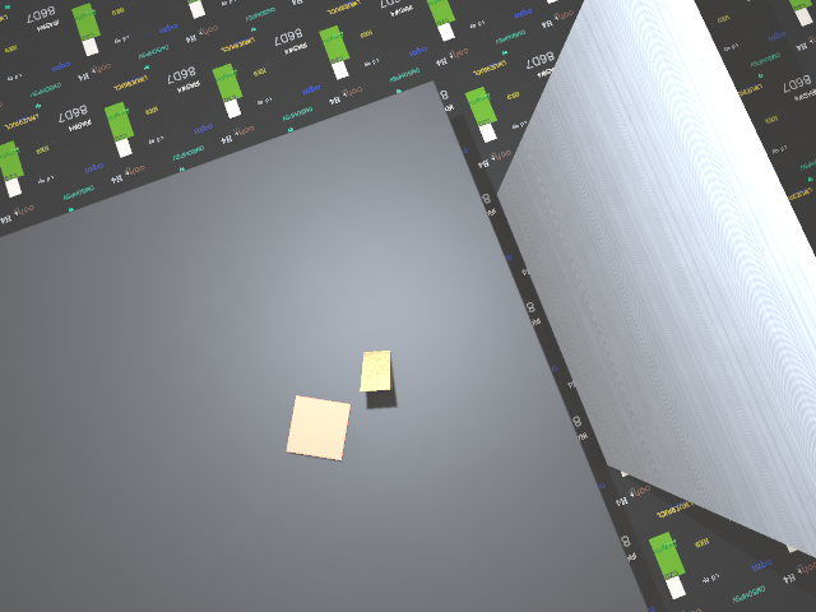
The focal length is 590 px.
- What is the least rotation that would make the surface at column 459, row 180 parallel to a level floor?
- ~0°
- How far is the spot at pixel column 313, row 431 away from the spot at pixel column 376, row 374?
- ~146 millimetres
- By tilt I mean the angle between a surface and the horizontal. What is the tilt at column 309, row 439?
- ~0°
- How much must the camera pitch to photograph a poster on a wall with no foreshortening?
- ~83°
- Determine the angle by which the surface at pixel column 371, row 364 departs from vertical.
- ~29°
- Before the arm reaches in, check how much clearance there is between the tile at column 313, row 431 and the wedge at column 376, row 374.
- ~32 millimetres
